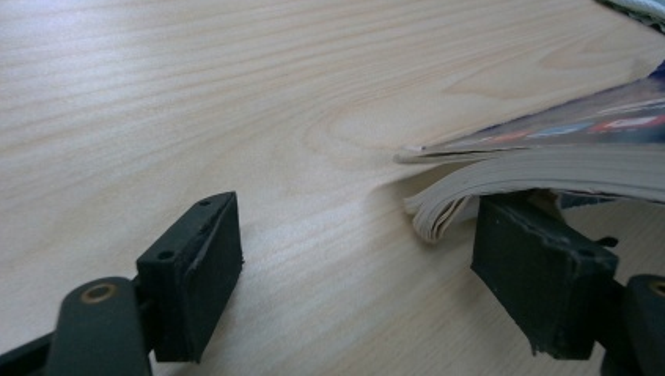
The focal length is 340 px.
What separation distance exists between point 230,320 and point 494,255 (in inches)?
2.83

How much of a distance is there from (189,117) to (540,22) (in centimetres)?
24.5

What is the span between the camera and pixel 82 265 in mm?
93

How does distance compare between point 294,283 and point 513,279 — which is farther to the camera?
point 294,283

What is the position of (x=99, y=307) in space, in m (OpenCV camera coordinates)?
(-0.038, 0.020, 0.055)

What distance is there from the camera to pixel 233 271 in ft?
0.29

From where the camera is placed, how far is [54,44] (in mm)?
129

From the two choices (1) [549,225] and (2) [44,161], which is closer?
(1) [549,225]

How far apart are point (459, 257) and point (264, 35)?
130mm

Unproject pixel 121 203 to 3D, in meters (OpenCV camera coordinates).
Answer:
(-0.065, 0.005, 0.105)

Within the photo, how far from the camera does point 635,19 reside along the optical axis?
282 millimetres

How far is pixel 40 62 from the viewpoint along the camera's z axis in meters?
0.12

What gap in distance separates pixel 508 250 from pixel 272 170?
8.0 cm

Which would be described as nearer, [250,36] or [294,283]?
[294,283]

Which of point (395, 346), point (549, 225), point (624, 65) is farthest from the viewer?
point (624, 65)

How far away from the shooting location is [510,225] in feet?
0.24

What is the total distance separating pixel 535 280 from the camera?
0.216ft

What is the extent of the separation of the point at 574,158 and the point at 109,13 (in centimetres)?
17.6

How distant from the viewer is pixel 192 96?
13.2cm

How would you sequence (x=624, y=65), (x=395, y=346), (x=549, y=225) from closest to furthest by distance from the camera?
(x=549, y=225) → (x=395, y=346) → (x=624, y=65)

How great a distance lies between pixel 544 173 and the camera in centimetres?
7.1

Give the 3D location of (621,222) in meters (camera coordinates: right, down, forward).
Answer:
(0.128, 0.015, 0.151)

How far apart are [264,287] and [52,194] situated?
6.9cm
